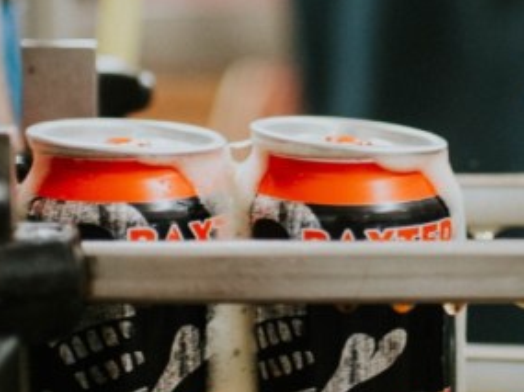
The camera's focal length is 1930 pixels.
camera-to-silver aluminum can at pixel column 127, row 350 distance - 0.550 meters.
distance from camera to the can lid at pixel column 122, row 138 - 0.594 meters.
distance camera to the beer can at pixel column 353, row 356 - 0.555 meters.
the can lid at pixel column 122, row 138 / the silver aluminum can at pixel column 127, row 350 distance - 0.075 meters.
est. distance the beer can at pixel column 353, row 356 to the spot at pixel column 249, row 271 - 0.048 meters.
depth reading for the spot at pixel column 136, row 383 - 0.551 meters.
